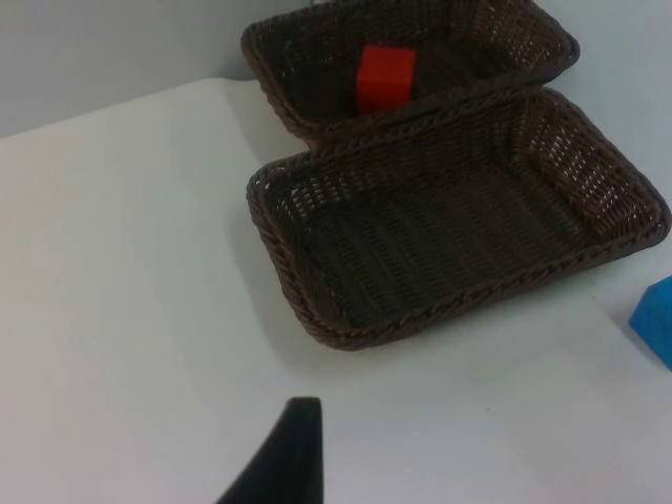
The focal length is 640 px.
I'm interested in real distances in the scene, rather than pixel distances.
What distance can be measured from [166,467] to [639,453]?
31.9 centimetres

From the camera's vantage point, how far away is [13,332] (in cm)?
51.5

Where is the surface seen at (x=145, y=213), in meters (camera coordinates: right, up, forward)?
(-0.178, 0.046, 0.589)

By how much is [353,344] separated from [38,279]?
0.291 m

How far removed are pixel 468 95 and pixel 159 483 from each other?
0.402 m

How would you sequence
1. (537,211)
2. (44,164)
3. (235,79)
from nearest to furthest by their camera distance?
(537,211)
(44,164)
(235,79)

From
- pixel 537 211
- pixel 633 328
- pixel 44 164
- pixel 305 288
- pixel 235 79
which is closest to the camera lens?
pixel 305 288

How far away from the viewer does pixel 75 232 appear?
578mm

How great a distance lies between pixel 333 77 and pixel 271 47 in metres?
0.071

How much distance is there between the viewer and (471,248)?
1.752ft

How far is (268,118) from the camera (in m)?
0.668

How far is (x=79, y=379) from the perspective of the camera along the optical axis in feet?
1.595

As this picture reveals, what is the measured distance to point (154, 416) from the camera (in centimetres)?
46.5

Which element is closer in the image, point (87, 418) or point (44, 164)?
point (87, 418)

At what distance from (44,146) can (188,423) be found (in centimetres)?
35.3

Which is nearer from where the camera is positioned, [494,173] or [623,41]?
[494,173]

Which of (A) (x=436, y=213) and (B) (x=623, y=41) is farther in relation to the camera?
(B) (x=623, y=41)

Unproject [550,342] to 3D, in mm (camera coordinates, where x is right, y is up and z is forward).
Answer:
(159, -60, 491)

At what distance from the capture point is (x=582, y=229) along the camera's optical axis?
1.774 ft

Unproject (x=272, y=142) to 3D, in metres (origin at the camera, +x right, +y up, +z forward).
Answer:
(-0.068, 0.122, 0.644)

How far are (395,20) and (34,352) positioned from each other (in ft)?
1.571

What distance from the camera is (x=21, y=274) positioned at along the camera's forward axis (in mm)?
551

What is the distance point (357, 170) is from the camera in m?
0.555
